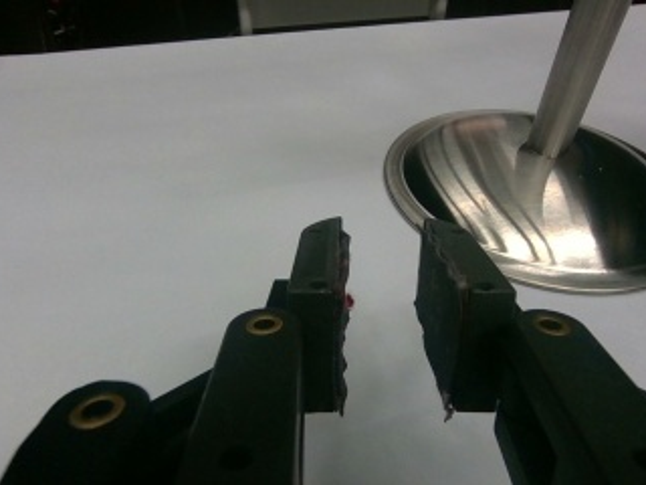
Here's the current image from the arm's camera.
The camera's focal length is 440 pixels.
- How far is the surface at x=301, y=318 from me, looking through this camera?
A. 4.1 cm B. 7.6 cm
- B. 7.6 cm
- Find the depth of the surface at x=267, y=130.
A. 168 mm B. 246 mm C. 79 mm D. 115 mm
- B. 246 mm
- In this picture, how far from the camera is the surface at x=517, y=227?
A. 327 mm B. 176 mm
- B. 176 mm
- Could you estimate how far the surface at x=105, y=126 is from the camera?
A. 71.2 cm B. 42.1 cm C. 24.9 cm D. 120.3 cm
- C. 24.9 cm
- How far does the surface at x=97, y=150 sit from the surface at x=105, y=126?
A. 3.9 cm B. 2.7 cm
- B. 2.7 cm
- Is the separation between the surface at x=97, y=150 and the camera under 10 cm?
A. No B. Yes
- A. No
